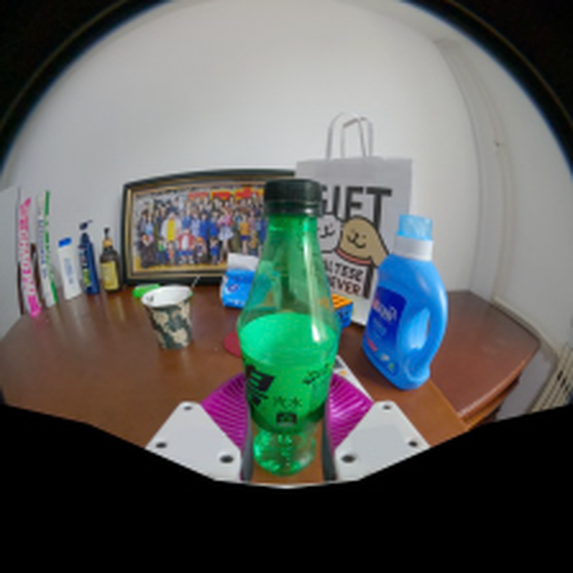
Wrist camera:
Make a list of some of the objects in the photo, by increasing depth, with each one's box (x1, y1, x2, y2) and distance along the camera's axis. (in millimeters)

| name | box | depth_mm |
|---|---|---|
| blue detergent bottle | [363, 215, 448, 389] | 276 |
| camouflage paper cup | [141, 286, 192, 350] | 317 |
| white gift bag | [297, 113, 412, 325] | 397 |
| brown bottle | [100, 228, 123, 292] | 523 |
| blue tissue pack | [220, 269, 256, 307] | 524 |
| framed group photo | [123, 169, 294, 284] | 623 |

